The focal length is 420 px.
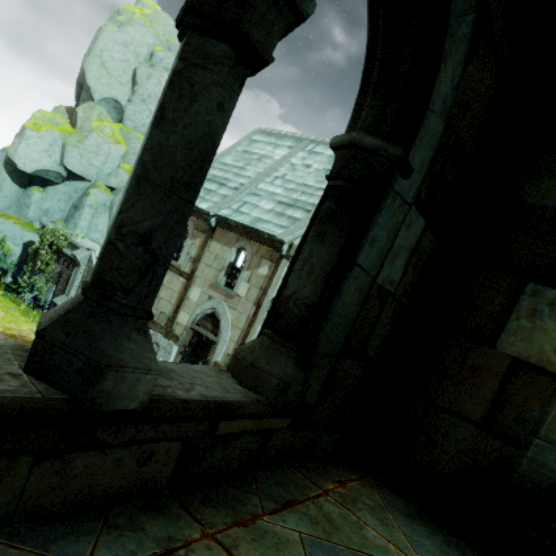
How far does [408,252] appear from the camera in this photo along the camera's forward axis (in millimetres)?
2345

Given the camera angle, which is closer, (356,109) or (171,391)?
(171,391)

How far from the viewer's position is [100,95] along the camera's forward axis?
28348mm

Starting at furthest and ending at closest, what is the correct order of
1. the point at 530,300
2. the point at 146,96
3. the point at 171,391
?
1. the point at 146,96
2. the point at 530,300
3. the point at 171,391

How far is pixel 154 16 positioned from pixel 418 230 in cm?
3492

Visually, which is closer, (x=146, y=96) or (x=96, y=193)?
(x=96, y=193)

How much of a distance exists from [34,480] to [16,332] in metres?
18.0

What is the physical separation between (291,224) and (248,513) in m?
16.6

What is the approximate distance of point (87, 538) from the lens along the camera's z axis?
1.06m

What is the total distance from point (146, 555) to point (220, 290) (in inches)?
688

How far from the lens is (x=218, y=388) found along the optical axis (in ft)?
5.37

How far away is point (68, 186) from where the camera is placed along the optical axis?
25829 mm

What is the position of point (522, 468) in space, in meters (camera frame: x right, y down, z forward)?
(1.31, 1.03, 2.18)

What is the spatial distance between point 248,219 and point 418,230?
16.4 metres

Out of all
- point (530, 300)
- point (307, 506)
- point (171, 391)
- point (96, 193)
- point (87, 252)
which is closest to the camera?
point (171, 391)

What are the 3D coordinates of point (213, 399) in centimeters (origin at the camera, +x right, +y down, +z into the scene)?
(-24, 45, 149)

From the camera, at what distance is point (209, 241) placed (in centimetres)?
1946

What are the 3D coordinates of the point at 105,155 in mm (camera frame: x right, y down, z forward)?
(-10395, -7162, 25937)

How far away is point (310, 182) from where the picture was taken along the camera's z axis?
19885 millimetres

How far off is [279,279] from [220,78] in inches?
636

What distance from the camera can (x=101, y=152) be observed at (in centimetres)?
2577

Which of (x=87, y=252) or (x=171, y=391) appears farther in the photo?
(x=87, y=252)

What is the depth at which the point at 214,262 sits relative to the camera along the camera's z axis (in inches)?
750
